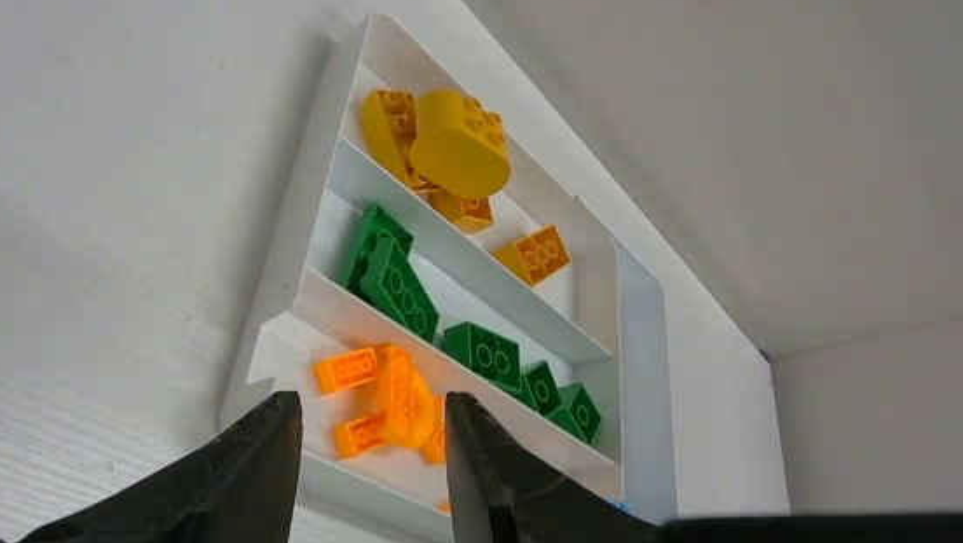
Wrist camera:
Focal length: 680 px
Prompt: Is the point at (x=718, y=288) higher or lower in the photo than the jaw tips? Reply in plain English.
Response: The point at (x=718, y=288) is higher in the photo.

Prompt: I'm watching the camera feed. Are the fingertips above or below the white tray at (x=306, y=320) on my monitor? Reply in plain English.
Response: In the photo, the fingertips are below the white tray at (x=306, y=320).

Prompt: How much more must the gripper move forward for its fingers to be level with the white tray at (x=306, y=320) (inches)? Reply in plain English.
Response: Roughly 4.9 inches.

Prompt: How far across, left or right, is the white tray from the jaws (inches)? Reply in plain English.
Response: 1.6 inches left.

